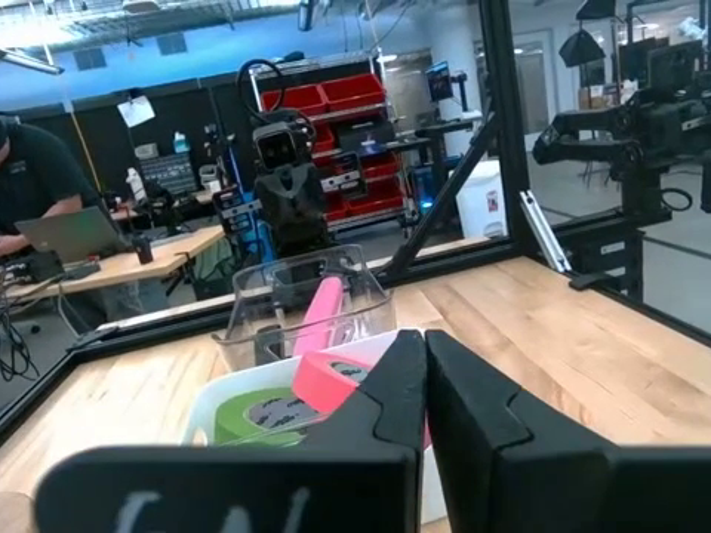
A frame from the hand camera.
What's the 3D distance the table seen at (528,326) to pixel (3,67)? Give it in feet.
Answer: Just about 17.7ft.
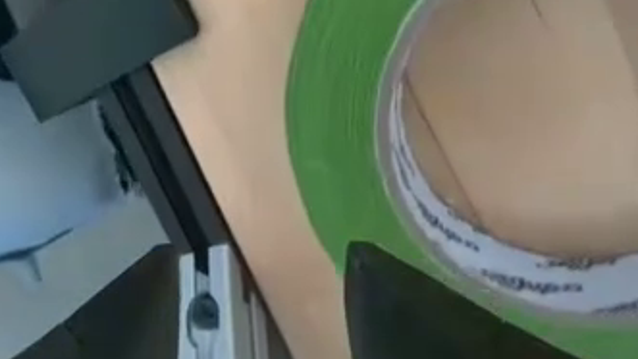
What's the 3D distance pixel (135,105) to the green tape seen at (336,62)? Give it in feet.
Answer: Just about 0.2ft.
